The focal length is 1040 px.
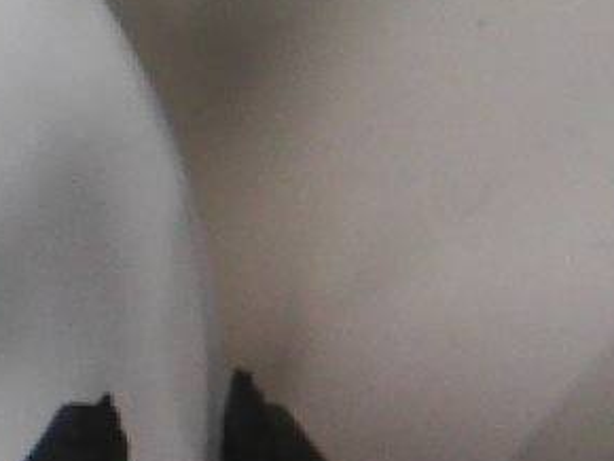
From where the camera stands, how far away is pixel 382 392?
150mm

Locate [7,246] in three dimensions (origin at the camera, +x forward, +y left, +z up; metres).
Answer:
(0.151, 0.045, -0.002)

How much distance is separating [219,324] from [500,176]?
4.5 cm

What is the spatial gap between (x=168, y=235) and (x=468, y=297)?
4.3 cm

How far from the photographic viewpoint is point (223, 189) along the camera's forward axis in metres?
0.15

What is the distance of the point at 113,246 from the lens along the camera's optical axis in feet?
0.49

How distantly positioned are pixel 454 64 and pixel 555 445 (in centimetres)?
5.5

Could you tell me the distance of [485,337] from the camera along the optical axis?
0.15 metres

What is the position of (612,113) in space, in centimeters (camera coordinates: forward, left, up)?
(14.9, -4.1, 1.6)

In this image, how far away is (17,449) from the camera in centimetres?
15.2

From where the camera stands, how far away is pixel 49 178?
0.15 meters

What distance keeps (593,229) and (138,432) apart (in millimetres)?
70

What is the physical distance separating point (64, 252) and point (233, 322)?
0.089 feet

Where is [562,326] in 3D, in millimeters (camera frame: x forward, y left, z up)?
(150, -35, -13)

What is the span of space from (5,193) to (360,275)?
5.4 centimetres

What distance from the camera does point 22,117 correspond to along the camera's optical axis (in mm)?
150

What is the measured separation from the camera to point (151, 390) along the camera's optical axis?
15.0 centimetres

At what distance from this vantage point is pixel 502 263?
15.0 centimetres
